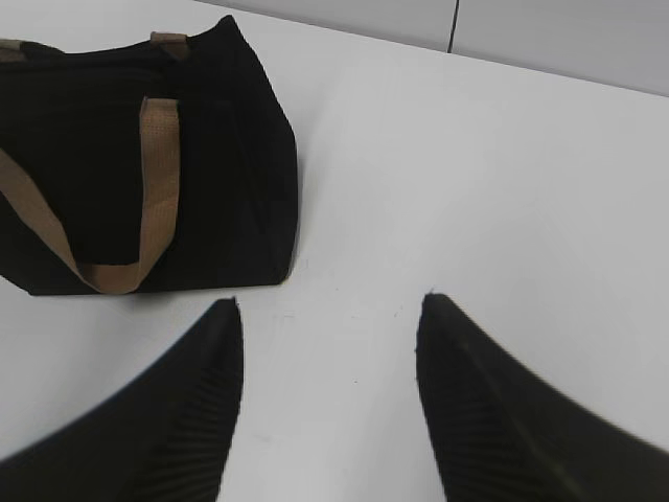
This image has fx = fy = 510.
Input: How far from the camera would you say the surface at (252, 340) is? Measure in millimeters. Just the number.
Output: 449
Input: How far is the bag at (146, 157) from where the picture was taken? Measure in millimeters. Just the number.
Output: 359
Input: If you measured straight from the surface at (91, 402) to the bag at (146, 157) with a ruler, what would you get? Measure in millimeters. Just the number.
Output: 220
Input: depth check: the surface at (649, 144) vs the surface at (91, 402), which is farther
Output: surface at (649, 144)
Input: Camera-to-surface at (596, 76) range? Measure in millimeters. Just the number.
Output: 581
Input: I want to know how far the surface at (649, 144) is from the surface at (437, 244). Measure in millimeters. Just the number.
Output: 251
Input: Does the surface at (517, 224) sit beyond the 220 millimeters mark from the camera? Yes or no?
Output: yes
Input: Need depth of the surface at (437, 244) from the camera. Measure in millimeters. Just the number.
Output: 486
